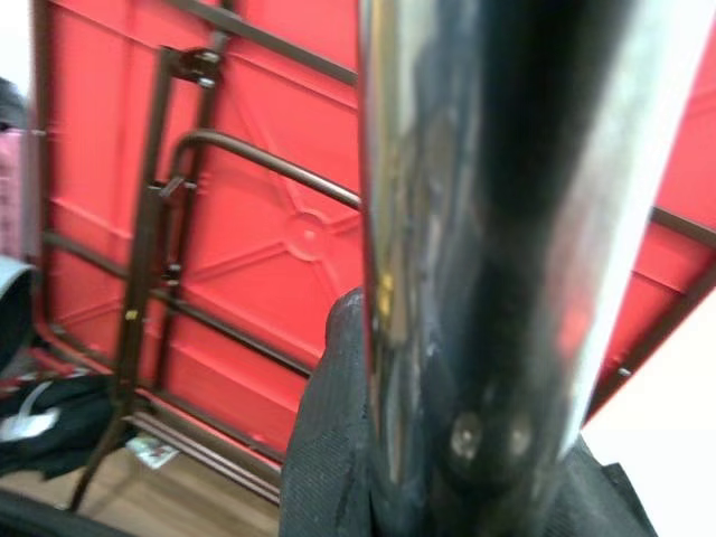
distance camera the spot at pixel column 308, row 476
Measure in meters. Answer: 0.074 meters.
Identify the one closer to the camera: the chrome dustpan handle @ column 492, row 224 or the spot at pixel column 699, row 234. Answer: The chrome dustpan handle @ column 492, row 224.
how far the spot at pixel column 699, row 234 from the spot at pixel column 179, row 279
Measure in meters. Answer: 0.654 meters.
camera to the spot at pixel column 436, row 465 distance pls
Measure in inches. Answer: 2.6 inches.
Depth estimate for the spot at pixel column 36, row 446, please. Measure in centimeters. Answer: 81.8 centimeters.
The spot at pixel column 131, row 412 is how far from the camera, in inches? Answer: 30.2 inches.
